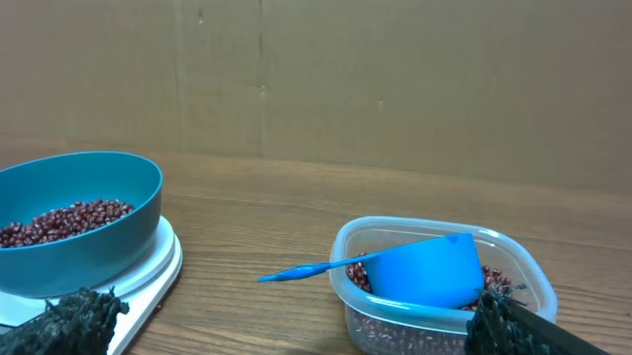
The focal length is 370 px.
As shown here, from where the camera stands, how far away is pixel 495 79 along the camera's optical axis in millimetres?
547

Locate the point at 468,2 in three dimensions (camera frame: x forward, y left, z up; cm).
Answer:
(51.3, -20.8, 23.9)

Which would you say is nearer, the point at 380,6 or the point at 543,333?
the point at 543,333

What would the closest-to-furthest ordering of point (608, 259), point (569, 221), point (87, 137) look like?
1. point (608, 259)
2. point (569, 221)
3. point (87, 137)

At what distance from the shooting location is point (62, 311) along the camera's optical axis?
7.4 cm

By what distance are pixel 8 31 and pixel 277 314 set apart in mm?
694

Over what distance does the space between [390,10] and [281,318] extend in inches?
17.20

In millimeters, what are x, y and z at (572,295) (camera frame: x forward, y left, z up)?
(371, -249, -115)

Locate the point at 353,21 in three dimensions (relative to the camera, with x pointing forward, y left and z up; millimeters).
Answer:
(541, -54, 228)

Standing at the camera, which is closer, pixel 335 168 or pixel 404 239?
pixel 404 239

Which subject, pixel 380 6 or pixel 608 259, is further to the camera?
pixel 380 6

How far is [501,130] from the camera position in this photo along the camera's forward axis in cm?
57.4

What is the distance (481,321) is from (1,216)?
39.4 cm

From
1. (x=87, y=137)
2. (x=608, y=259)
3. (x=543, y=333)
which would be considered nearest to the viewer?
(x=543, y=333)

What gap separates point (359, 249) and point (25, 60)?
0.692 metres

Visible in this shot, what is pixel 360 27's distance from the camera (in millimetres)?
544

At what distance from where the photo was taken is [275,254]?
0.404 metres

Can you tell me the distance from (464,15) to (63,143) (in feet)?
2.346

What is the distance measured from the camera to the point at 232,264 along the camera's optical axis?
38.5 cm

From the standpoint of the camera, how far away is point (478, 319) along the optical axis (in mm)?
97

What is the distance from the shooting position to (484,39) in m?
0.528

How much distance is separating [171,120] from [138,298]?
1.349 ft

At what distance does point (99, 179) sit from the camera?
1.241ft
